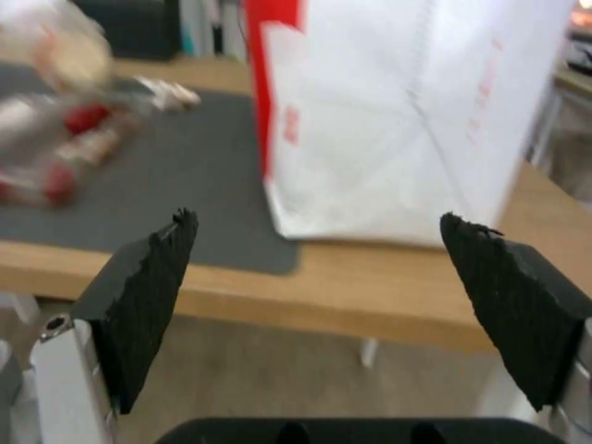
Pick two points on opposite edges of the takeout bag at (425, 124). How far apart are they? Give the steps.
True size ≈ 23.2 cm
Edge pixels: (258, 124), (532, 124)
Size in the image = 532 - 258 = 274 px
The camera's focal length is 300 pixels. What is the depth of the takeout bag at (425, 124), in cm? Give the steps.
Depth = focal length * true size / size in the image = 300 * 23.2 / 274 = 25.4 cm
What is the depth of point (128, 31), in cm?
66.1
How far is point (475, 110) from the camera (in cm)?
23.3
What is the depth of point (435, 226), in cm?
26.9
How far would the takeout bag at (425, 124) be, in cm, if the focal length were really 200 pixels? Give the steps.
Depth = focal length * true size / size in the image = 200 * 23.2 / 274 = 16.9 cm
